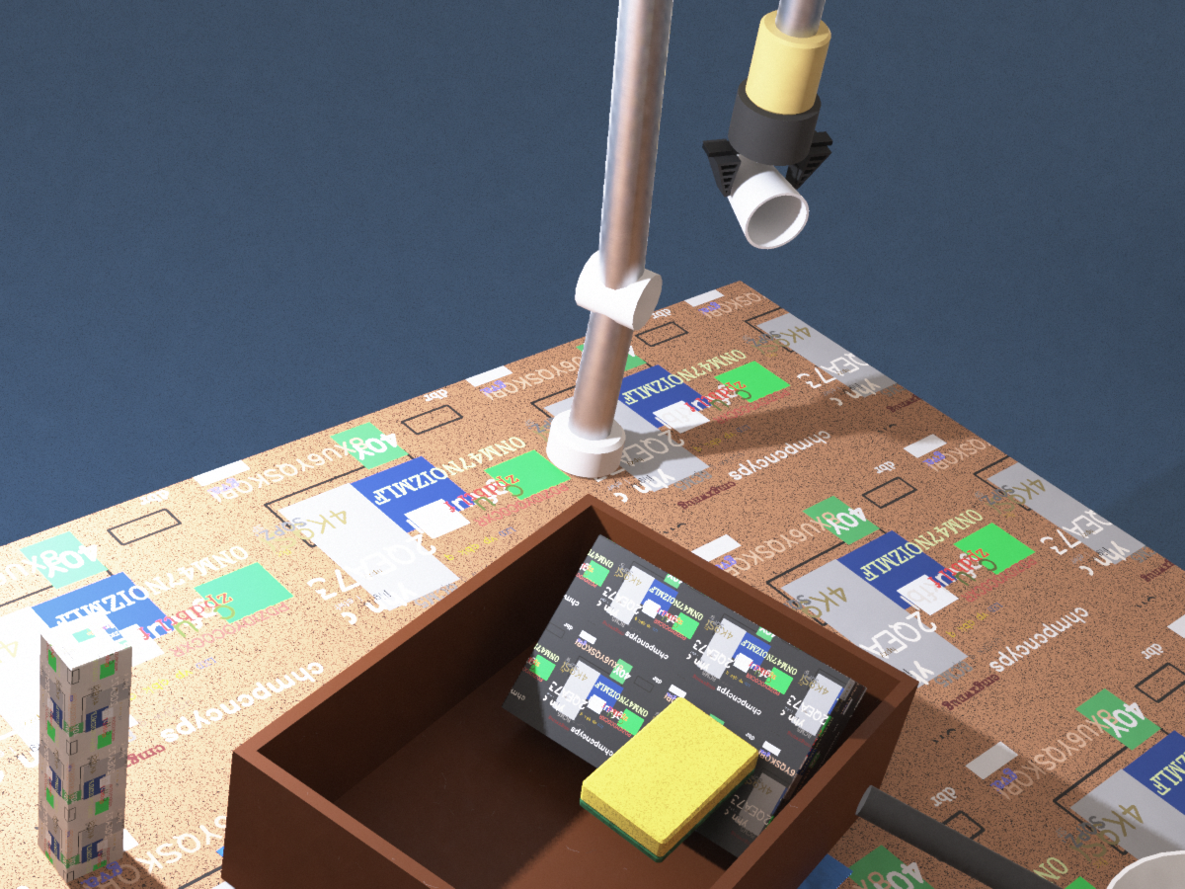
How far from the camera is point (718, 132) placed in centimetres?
411.1

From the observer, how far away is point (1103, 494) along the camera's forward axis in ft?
10.521

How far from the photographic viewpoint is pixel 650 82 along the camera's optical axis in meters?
1.446

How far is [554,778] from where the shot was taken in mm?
1387

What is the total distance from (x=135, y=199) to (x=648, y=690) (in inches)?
92.57

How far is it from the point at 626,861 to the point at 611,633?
0.162 metres

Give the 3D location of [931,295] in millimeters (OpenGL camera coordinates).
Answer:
(665, 291, -3676)

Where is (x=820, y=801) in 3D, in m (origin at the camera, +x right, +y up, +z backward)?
(0.154, -0.242, -1.272)

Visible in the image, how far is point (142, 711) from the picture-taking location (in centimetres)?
137.3

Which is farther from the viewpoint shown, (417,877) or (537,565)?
(537,565)

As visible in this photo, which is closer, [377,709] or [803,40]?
[377,709]

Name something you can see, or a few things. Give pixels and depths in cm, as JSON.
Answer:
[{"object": "sponge", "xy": [669, 778], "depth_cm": 126.4}, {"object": "cup", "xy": [766, 204], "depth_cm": 188.6}]

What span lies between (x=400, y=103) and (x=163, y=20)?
0.579 metres

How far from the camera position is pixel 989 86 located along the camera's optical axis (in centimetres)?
460.5

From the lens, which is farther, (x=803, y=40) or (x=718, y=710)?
(x=803, y=40)

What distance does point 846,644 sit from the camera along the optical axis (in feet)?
4.554

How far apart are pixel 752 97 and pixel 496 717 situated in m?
0.674

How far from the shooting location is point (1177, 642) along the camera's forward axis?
1.664m
